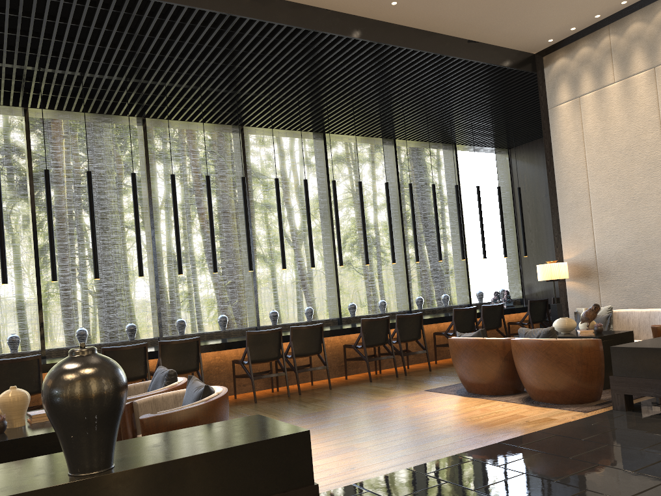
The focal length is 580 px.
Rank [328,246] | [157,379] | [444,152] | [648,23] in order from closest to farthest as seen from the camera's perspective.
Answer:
1. [157,379]
2. [648,23]
3. [328,246]
4. [444,152]

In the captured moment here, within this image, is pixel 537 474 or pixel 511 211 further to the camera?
pixel 511 211

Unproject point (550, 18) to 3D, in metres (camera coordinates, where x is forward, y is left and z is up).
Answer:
(6.98, -2.59, 2.70)

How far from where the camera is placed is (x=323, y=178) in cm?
987

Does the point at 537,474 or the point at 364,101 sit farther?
the point at 364,101

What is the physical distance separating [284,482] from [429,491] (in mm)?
1019

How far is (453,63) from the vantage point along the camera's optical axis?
745 centimetres

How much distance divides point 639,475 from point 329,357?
5.30 meters

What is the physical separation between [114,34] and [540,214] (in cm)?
851

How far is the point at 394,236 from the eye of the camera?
34.4ft

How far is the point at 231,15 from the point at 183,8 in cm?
77

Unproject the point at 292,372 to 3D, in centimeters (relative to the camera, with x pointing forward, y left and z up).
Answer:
(773, 52, -169)

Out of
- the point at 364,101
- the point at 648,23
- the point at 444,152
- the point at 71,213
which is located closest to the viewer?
the point at 648,23

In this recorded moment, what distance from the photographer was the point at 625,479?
3.00m

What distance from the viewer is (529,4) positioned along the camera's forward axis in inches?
259

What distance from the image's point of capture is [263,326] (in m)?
8.97

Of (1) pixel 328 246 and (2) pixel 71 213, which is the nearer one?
(1) pixel 328 246

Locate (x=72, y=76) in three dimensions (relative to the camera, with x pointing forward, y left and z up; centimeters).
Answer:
(689, 303, 201)

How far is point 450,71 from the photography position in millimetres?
7653

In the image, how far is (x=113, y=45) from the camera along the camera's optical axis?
20.7 ft

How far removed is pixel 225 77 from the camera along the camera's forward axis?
7.20 metres

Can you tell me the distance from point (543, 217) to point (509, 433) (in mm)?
8127

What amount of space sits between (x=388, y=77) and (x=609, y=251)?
141 inches
